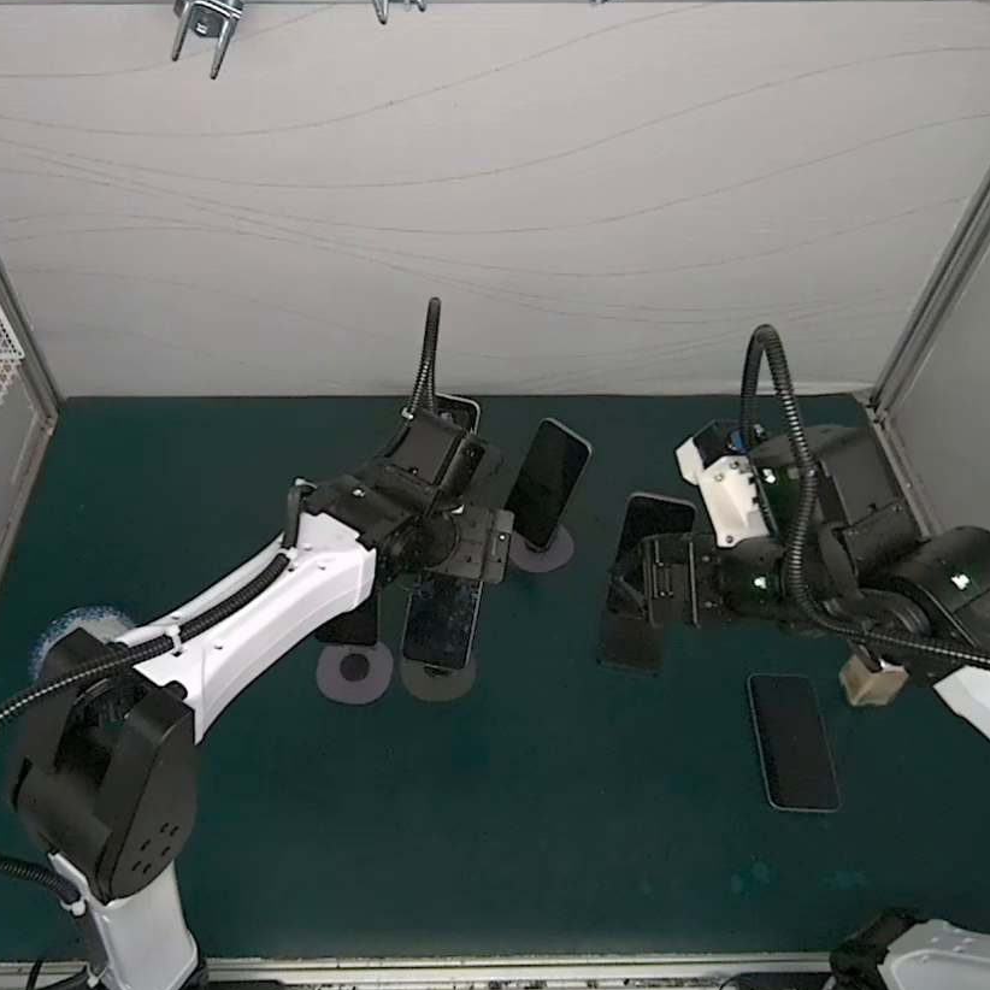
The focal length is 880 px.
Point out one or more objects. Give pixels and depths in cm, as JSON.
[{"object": "grey round stand", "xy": [432, 683], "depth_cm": 97.0}, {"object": "centre cracked phone", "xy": [445, 631], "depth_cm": 91.6}, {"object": "black stand", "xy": [634, 641], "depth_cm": 101.6}, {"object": "grey round stand", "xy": [352, 672], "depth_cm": 98.1}]
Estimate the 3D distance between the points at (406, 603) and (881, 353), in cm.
79.1
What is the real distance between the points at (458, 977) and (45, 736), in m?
0.485
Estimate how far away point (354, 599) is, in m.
0.608
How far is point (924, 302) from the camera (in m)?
1.148
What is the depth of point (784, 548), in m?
0.549
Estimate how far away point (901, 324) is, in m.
1.185
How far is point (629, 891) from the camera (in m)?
0.834
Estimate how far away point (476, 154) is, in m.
0.976
